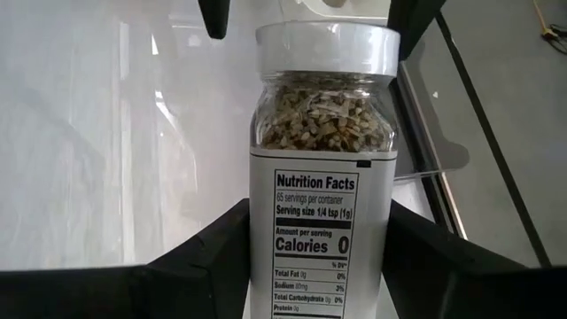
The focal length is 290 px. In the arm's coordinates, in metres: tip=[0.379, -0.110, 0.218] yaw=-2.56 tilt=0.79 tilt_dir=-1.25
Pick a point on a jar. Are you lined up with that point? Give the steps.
Jar: pixel (323, 168)
Where the gripper would land if lowered straight down: (317, 209)
Error right in the image: about -0.010 m (measured in the arm's xy plane; from this camera angle, the point appears right of the landing spot)
Error up in the image: about 0.003 m
Image right, in the arm's axes = (cos(yaw), sin(yaw)) = (cos(-2.56), sin(-2.56)) = (-0.836, -0.549)
Image up, in the arm's axes = (-sin(yaw), cos(yaw)) = (0.549, -0.836)
Move = error right * image right + error up * image up = -0.010 * (-0.836, -0.549) + 0.003 * (0.549, -0.836) = (0.010, 0.003) m
Target = tip + move = (0.379, -0.110) + (0.010, 0.003) = (0.389, -0.107) m
Distance to move = sqrt(0.010^2 + 0.003^2) = 0.010 m
Lined up (within 0.02 m)? 0.010 < 0.02, so yes
